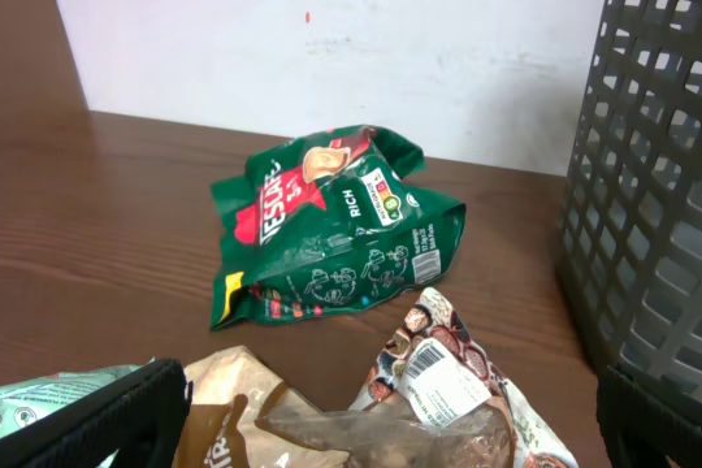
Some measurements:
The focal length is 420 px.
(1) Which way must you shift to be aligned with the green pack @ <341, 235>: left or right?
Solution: left
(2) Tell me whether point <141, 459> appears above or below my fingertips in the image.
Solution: below
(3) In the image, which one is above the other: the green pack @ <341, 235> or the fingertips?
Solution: the green pack @ <341, 235>
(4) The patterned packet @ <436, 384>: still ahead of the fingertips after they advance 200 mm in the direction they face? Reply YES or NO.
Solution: NO
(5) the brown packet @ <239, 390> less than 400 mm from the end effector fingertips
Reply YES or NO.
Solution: YES
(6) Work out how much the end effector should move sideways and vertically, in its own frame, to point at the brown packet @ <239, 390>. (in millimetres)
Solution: left by 82 mm, down by 104 mm
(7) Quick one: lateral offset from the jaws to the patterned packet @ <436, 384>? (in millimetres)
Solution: right by 25 mm
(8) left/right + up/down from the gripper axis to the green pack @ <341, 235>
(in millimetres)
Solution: left by 37 mm, down by 63 mm
